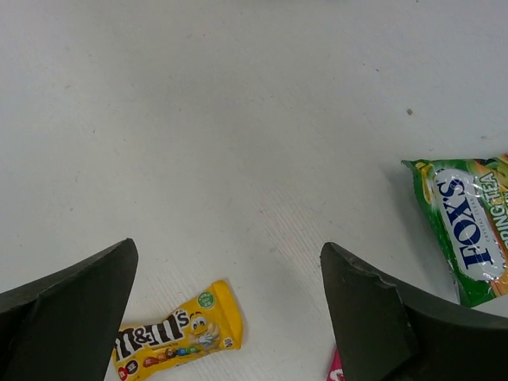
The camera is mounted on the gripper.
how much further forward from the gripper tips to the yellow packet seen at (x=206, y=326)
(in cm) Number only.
3.2
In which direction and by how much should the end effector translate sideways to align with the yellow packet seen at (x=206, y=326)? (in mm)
left by 27
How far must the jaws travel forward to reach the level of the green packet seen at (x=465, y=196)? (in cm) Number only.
11.1
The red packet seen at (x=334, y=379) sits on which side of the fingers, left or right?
right
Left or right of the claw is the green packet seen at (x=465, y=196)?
right
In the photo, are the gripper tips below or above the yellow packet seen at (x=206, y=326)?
above
